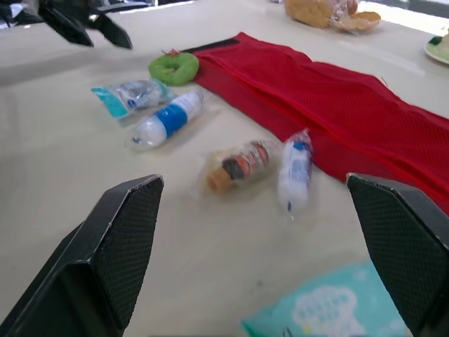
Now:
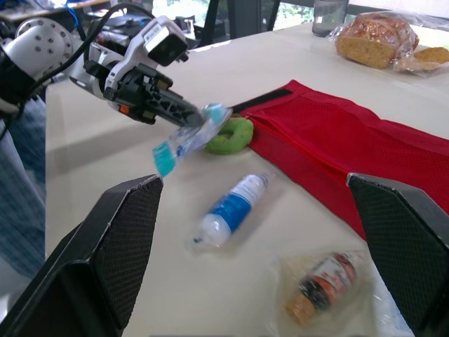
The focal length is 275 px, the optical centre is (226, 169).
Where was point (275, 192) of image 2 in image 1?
[212, 111]
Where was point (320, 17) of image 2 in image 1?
out of view
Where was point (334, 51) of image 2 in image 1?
[284, 13]
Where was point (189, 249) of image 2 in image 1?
[130, 149]
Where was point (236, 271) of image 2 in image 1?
[169, 162]
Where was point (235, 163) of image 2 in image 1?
[180, 92]
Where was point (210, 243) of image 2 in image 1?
[147, 140]
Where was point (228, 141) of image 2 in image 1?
[173, 73]
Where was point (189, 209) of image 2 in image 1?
[132, 123]
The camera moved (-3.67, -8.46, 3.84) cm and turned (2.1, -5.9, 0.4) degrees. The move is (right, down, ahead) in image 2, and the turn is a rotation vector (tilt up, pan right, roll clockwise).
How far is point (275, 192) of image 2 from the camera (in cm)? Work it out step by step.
Match in image 1: (212, 111)
Lens distortion: small
With the camera's turn undone = (212, 111) rotated by (-2.1, 5.9, -0.4) degrees = (240, 121)
Shift in y = 121 - 192 = -71 px
Pixels from centre = 121 - 169 = -48 px
Depth = (focal length · move down - pixels from centre · move ahead) / shift = (275 · (-8.46) - (-48) · 3.84) / (-71) = (-2326.5 - (-184.32)) / (-71) = -2142.18 / (-71) = 30.2 cm
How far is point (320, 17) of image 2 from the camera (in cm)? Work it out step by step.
Match in image 1: out of view, so can't triangulate
Depth ≈ 66.3 cm
